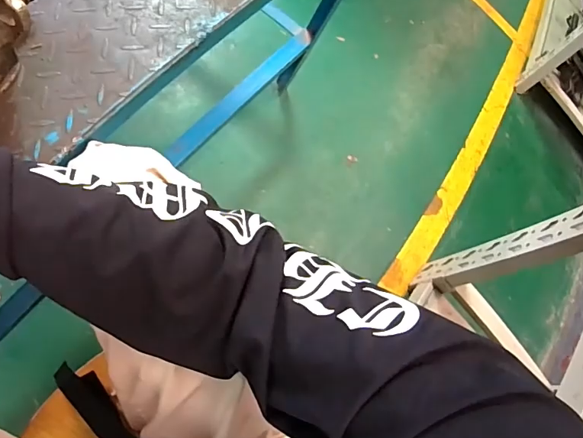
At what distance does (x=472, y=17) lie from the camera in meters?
1.728

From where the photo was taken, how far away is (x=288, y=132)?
4.183 ft

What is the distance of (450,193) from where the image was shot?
54.60 inches

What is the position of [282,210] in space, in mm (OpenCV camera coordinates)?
(-23, -20, 1186)

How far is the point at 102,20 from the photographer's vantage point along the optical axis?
428mm

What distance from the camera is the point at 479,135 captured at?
1.514 m

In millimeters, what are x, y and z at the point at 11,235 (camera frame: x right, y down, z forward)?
(-159, 10, 235)

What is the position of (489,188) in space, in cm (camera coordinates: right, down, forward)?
(66.9, -10.0, 146.2)

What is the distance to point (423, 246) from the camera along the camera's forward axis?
4.249 feet

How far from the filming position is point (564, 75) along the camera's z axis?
1.580m

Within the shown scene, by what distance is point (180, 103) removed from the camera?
46.29 inches

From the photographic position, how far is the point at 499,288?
4.620 ft
